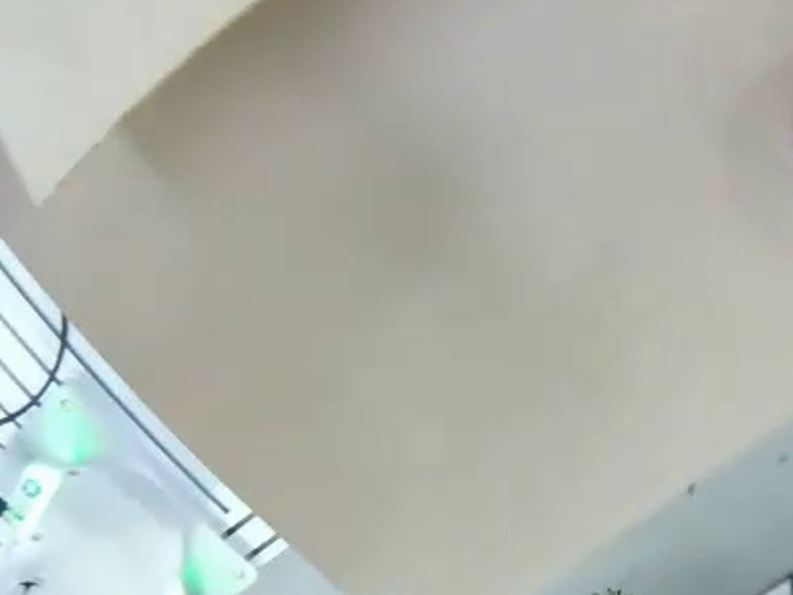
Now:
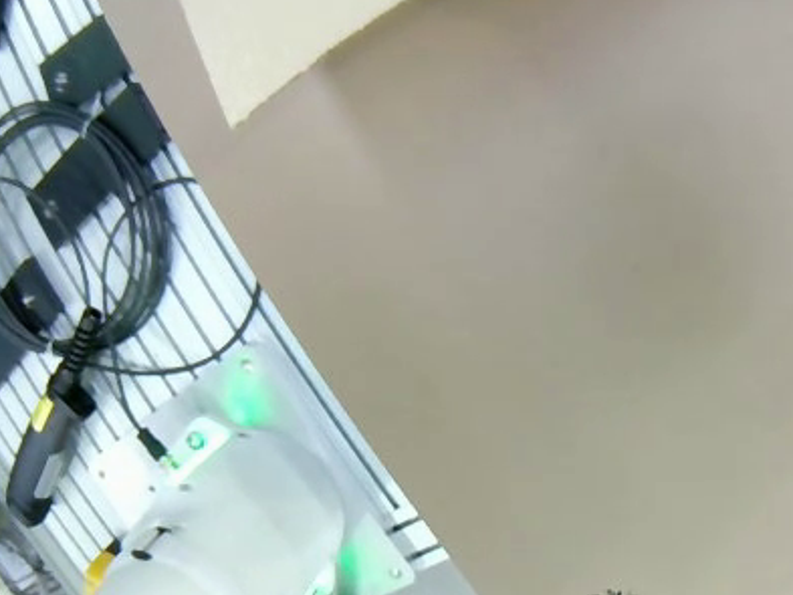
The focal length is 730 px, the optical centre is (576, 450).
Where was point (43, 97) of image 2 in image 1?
out of view
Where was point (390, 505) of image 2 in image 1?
[220, 510]
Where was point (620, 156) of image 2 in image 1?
[400, 161]
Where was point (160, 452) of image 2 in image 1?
[1, 507]
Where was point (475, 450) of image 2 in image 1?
[303, 448]
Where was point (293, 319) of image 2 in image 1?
[117, 359]
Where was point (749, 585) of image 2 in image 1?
[569, 521]
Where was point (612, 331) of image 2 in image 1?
[411, 319]
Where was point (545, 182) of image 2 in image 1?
[334, 194]
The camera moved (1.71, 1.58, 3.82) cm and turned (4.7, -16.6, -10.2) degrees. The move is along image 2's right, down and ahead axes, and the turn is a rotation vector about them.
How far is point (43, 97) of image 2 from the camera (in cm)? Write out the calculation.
Match in image 1: out of view, so can't triangulate
Estimated depth: about 43.9 cm
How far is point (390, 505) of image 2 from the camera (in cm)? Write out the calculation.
Match in image 1: (220, 510)
Lens distortion: too large to triangulate
Estimated depth: about 58.4 cm
